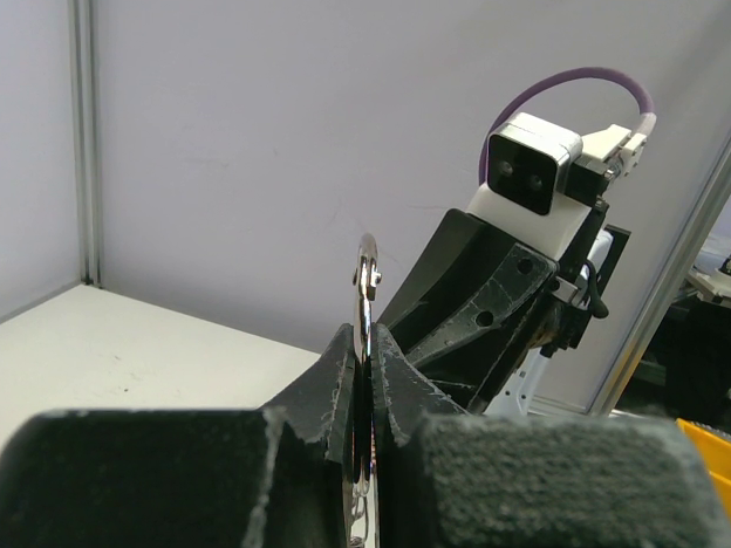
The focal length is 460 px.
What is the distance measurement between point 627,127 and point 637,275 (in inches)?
9.25

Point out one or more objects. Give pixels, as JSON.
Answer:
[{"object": "ring", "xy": [367, 279]}]

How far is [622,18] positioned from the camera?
60.1cm

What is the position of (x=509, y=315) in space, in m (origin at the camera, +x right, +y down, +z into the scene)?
(0.073, 0.021, 0.233)

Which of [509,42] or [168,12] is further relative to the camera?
[168,12]

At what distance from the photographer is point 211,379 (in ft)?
2.33

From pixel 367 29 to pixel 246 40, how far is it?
0.19 meters

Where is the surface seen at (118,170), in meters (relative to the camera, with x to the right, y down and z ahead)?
(-0.452, -0.190, 0.838)

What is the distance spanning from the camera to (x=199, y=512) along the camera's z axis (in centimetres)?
3.0

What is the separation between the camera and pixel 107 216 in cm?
88.0

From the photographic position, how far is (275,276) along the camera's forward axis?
84.7 cm

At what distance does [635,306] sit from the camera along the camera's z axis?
29.42 inches

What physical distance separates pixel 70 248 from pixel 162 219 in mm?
193

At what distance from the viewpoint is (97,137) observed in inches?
32.41

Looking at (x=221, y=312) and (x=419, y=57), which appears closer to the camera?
(x=419, y=57)

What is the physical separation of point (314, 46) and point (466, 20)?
0.22 m

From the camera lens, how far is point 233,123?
759 mm

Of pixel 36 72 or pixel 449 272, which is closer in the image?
pixel 449 272
